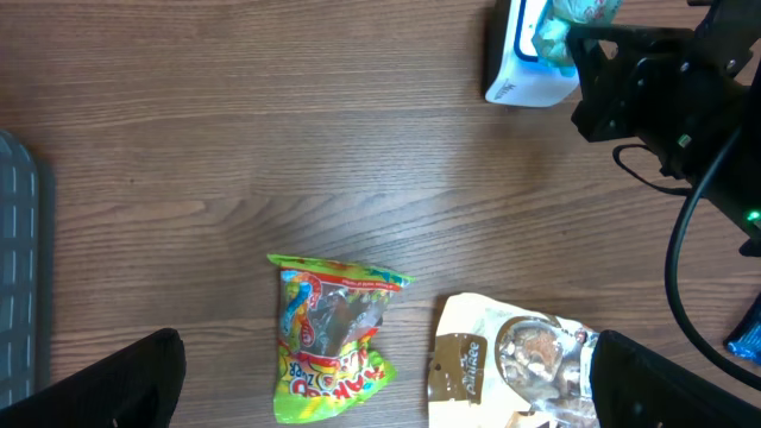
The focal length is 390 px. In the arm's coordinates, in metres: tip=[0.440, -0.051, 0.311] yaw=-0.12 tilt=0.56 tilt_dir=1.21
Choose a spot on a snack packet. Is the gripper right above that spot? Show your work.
Snack packet: pixel (337, 293)
Spot straight below the gripper: (337, 273)
Error right in the image ≈ -0.001 m
Error up in the image ≈ -0.018 m
Image right, in the arm's axes = (cos(yaw), sin(yaw)) = (cos(-0.12), sin(-0.12)) = (0.993, -0.120)
Image up, in the arm's axes = (-sin(yaw), cos(yaw)) = (0.120, 0.993)
Move = error right × image right + error up × image up = -0.001 × (0.993, -0.120) + (-0.018) × (0.120, 0.993) = (-0.003, -0.018) m
New position = tip + move = (0.440, -0.051) + (-0.003, -0.018) = (0.437, -0.069) m
Length of the move = √((-0.003)² + (-0.018)²) = 0.018 m
Lined up (within 0.02 m)? 0.018 < 0.02, so yes
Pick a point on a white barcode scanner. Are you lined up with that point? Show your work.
White barcode scanner: pixel (527, 83)
Spot straight below the gripper: (337, 273)
Error right in the image ≈ 0.189 m
Error up in the image ≈ 0.193 m
Image right, in the arm's axes = (cos(yaw), sin(yaw)) = (cos(-0.12), sin(-0.12)) = (0.993, -0.120)
Image up, in the arm's axes = (-sin(yaw), cos(yaw)) = (0.120, 0.993)
Move = error right × image right + error up × image up = 0.189 × (0.993, -0.120) + 0.193 × (0.120, 0.993) = (0.211, 0.169) m
New position = tip + move = (0.440, -0.051) + (0.211, 0.169) = (0.651, 0.118) m
Length of the move = √(0.211² + 0.169²) = 0.270 m
Lined up (within 0.02 m)? 0.270 ≥ 0.02, so no
